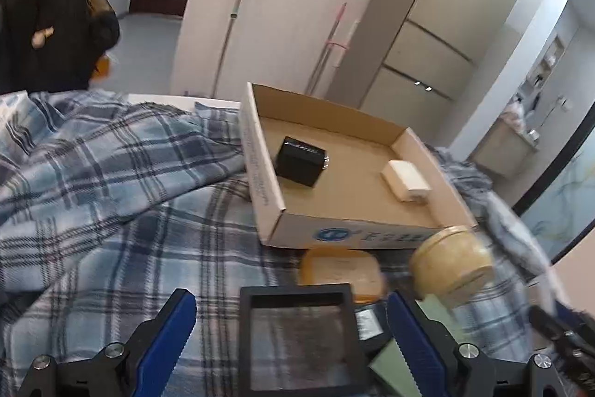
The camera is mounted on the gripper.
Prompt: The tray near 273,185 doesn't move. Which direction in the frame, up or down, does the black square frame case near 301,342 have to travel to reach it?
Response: up

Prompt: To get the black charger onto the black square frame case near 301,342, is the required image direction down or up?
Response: down

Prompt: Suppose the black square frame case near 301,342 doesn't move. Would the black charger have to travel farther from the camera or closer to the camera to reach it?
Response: closer

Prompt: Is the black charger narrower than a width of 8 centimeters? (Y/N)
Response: Y

